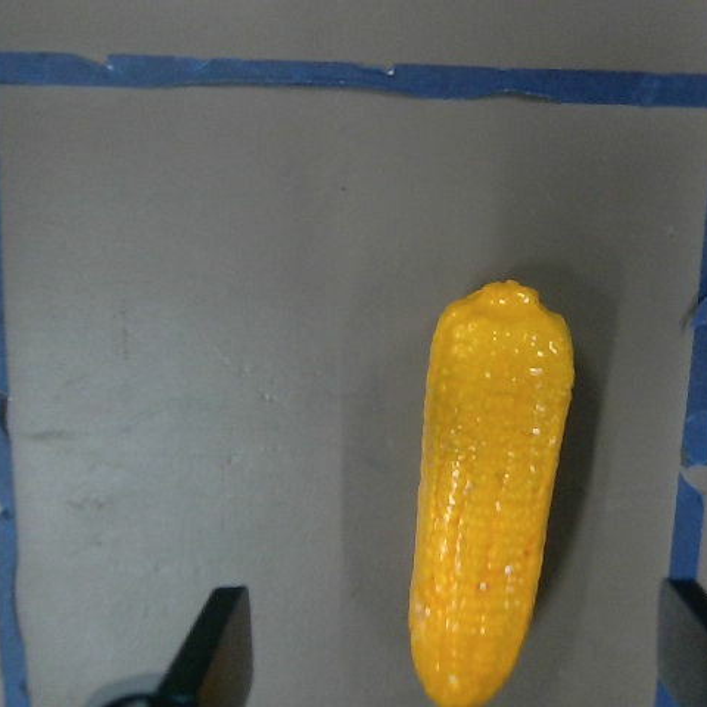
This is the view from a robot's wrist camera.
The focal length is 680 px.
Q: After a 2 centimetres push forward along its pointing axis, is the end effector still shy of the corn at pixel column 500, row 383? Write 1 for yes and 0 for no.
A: 1
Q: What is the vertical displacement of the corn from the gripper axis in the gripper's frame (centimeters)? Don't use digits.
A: Five centimetres up
